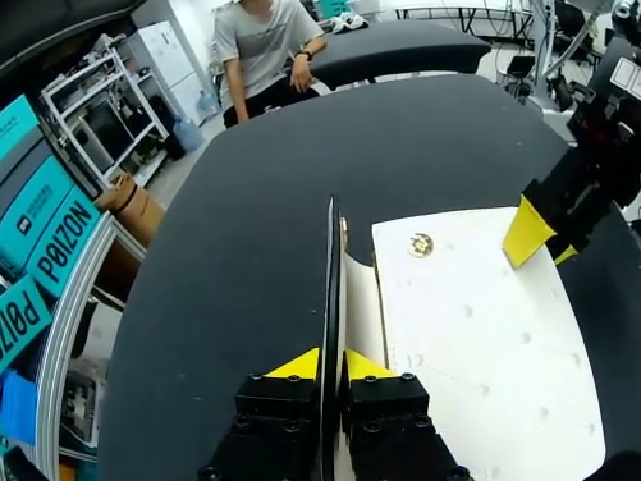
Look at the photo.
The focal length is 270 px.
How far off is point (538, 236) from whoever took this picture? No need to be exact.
approx. 134 mm
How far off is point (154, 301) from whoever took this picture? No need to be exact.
approx. 321 mm
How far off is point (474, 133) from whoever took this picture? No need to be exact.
approx. 332 mm
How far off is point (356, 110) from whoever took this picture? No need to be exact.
approx. 475 mm
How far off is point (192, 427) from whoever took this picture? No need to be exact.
approx. 192 mm
